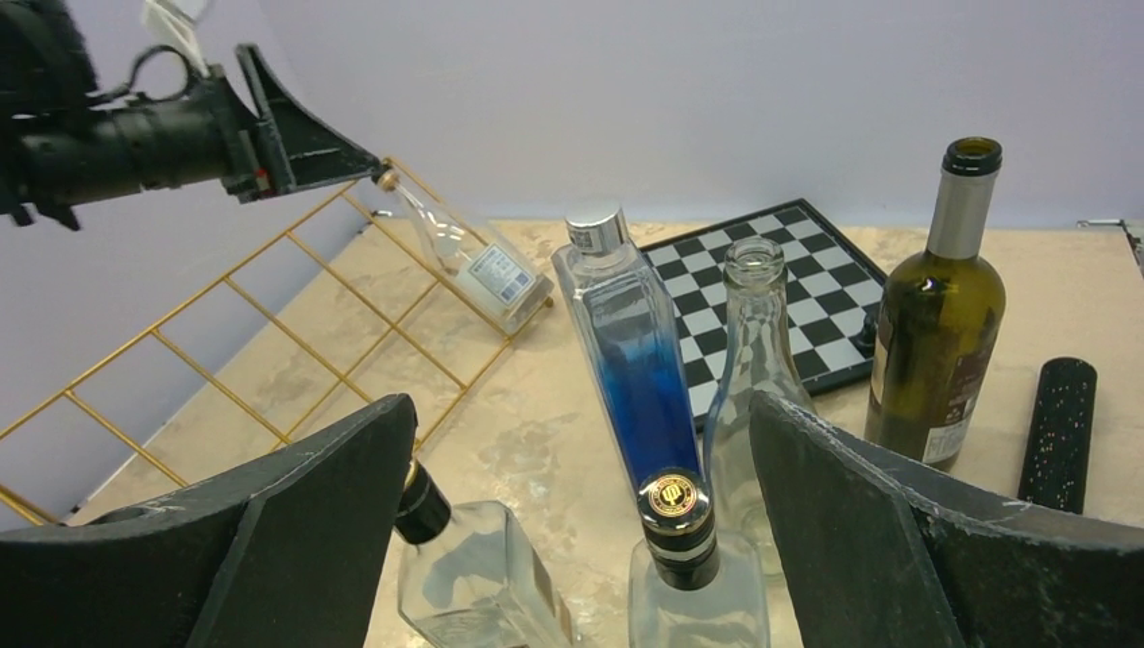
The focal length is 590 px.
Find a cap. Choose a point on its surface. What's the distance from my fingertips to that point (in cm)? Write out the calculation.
Where the fingertips would meet: pixel (575, 436), depth ≈ 14.8 cm
Cap: pixel (594, 222), depth ≈ 32.8 cm
Ahead = object depth - fingertip depth = 32.8 - 14.8 = 18.0 cm
Right of the fingertips ≈ 0.8 cm
Down from the fingertips ≈ -8.8 cm
Total distance = √(ahead² + right² + down²) = √(18.0² + 0.8² + (-8.8)²) = 20.1 cm
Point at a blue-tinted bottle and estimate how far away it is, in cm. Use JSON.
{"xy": [609, 282], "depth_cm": 34.4}
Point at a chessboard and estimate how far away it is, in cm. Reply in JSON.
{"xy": [835, 280], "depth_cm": 66.7}
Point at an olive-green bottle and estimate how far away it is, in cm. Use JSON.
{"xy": [943, 300], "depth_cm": 37.3}
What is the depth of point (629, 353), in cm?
37.1
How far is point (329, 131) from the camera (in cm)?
43.5
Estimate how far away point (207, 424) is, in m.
0.78
